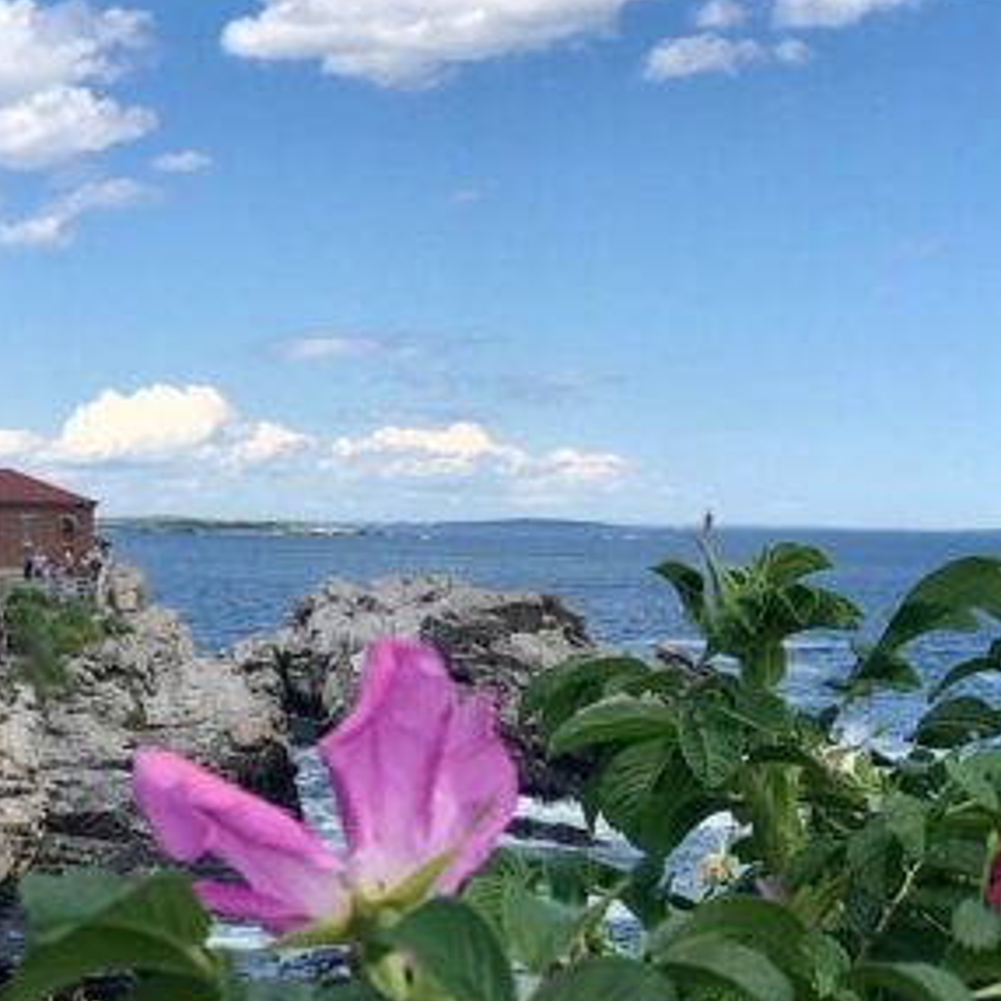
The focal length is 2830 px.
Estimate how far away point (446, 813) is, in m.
0.553
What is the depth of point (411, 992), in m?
0.549
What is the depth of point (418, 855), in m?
0.553
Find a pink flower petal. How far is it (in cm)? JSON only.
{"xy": [418, 771], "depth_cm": 55.3}
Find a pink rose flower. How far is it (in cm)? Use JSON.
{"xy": [379, 803], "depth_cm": 55.2}
